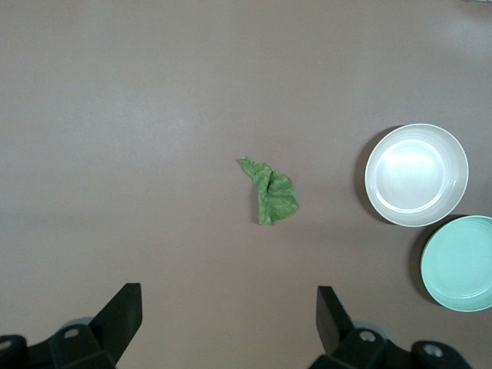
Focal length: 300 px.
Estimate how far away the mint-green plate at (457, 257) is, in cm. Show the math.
Actual size ≈ 18.8 cm
Edges: (456, 219), (456, 310)
Apparent size = 310 - 219 = 91 px
Depth = focal length · actual size / apparent size = 300 · 18.8 / 91 = 62.0 cm
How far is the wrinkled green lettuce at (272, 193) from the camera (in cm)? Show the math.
Actual size ≈ 11.7 cm
Edges: (262, 163), (281, 219)
Apparent size = √((281 - 262)² + (219 - 163)²) = 59 px
Depth = focal length · actual size / apparent size = 300 · 11.7 / 59 = 59.5 cm
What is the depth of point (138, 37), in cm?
55.9
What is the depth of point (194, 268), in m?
0.61
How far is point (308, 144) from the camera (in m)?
0.58
